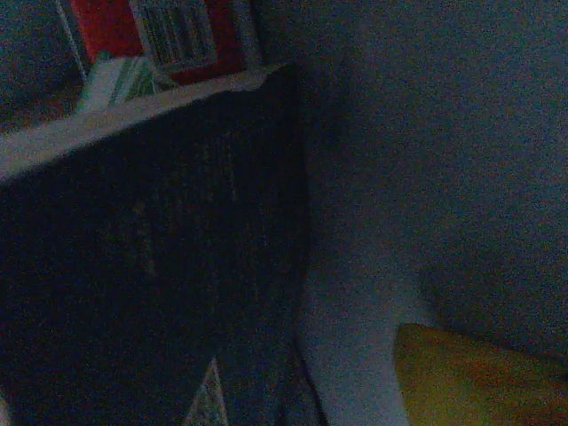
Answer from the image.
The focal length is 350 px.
<question>Can you tell if the surface at x=419, y=406 is more than 2 inches away from the camera? True or false?</question>
<answer>true</answer>
<question>Can you tell if the surface at x=521, y=382 is more than 1 inch away from the camera? True or false?</question>
<answer>true</answer>
<question>Can you tell if the surface at x=449, y=380 is more than 3.8 inches away from the camera? True or false?</question>
<answer>false</answer>
<question>Can you tell if the surface at x=187, y=357 is more than 7 inches away from the camera? True or false?</question>
<answer>false</answer>
<question>Can you tell if the surface at x=460, y=388 is more than 5 inches away from the camera? True or false?</question>
<answer>false</answer>
<question>Can you tell if the surface at x=434, y=408 is more than 3.5 inches away from the camera? True or false?</question>
<answer>false</answer>
<question>please estimate depth for the surface at x=466, y=368
In inches, please. No need to be exact.</question>
<answer>3 inches</answer>
